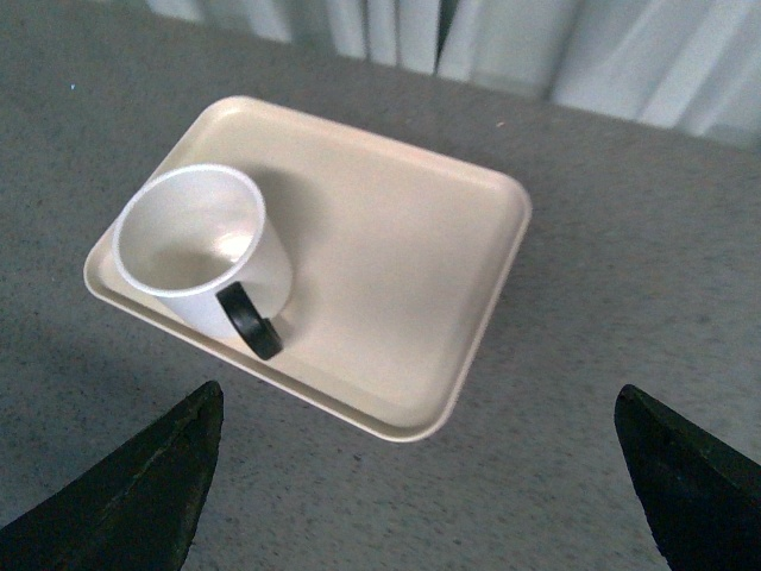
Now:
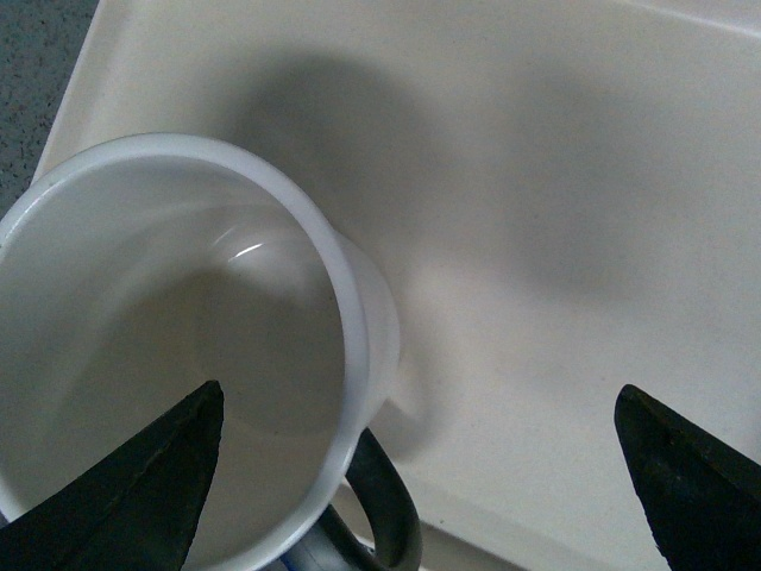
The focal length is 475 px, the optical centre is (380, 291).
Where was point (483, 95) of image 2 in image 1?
[347, 200]
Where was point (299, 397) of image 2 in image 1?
hidden
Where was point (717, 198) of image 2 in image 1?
[437, 244]
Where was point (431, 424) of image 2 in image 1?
[301, 328]
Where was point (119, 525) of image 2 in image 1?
on the gripper
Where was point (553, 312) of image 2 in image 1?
[364, 284]
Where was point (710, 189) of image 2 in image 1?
[435, 240]
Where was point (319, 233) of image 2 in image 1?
[258, 197]
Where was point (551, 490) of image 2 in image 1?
[352, 359]
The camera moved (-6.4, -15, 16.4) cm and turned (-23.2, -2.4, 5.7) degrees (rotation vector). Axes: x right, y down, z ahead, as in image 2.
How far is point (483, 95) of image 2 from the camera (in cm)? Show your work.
Match in image 1: (347, 200)
Lens distortion: small
Corrected for the turn = (347, 200) rotated by (23.2, 2.4, -5.7) degrees = (342, -25)
Shift in x = 342 − 483 = -141 px
Pixels from centre = 342 − 380 = -38 px
Depth = (focal length × move right − pixels from centre × move ahead) / shift = (475 × (-6.4) − (-38) × 16.4) / (-141) = (-3040 − (-623.2)) / (-141) = -2416.8 / (-141) = 17.1 cm
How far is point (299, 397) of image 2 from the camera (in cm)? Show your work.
Match in image 1: hidden, so can't triangulate
Depth ≈ 16.8 cm
